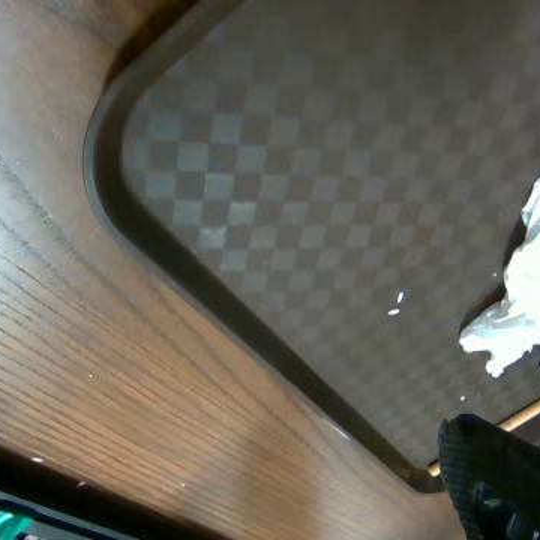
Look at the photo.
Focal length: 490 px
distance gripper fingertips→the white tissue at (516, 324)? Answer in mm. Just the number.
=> 267
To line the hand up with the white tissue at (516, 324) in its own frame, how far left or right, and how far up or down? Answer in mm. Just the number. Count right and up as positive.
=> (183, -84)
